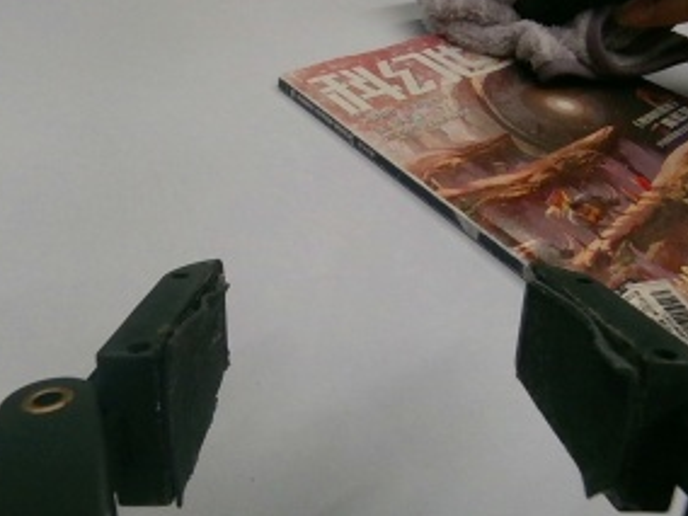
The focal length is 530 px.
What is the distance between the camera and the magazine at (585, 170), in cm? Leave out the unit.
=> 24.4
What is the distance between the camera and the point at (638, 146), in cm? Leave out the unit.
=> 26.4
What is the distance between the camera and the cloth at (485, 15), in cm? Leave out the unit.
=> 32.0
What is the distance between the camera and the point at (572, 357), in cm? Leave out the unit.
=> 8.2
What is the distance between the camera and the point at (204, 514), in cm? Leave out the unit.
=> 12.7
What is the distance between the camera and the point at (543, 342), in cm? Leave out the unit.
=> 9.1
